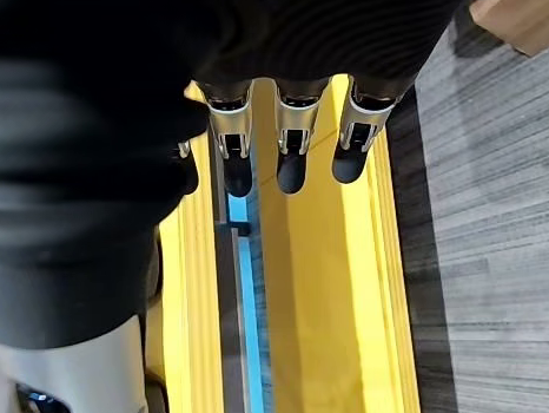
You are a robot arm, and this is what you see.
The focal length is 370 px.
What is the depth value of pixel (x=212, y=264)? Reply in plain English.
By my estimate, pixel (x=212, y=264) is 43.9 cm from the camera.
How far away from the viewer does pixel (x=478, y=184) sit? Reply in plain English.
Looking through the camera, pixel (x=478, y=184) is about 67.2 cm away.
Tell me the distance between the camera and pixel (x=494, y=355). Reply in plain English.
From the lens, pixel (x=494, y=355) is about 62.3 cm away.
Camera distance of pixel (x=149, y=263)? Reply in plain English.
Pixel (x=149, y=263) lies at roughly 6.8 cm from the camera.
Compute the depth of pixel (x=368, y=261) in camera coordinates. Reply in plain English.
The camera is separated from pixel (x=368, y=261) by 63.4 cm.
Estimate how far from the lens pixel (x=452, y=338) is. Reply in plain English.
The estimated depth of pixel (x=452, y=338) from the camera is 68.9 cm.
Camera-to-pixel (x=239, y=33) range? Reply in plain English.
The z-distance from the camera to pixel (x=239, y=33) is 7.0 cm.
